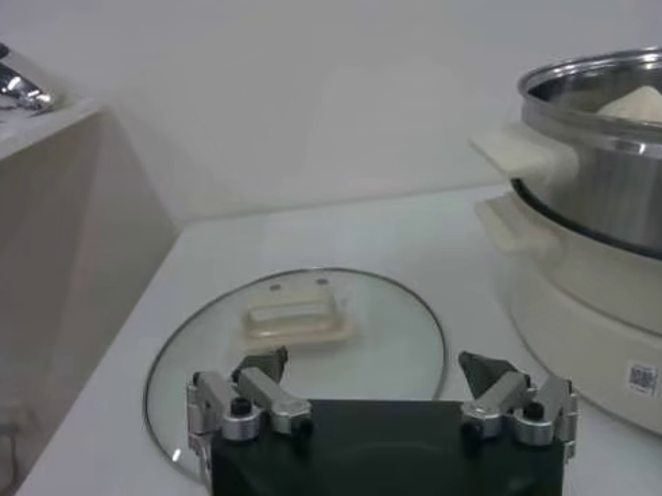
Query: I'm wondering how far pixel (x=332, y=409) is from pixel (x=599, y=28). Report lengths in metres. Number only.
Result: 0.663
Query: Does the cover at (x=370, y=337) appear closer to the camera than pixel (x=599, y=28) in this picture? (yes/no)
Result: Yes
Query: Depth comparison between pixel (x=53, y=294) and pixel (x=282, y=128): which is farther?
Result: pixel (x=53, y=294)
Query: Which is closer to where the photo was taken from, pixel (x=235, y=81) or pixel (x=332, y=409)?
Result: pixel (x=332, y=409)
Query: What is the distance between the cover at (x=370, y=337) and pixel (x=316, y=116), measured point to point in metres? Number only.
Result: 0.358
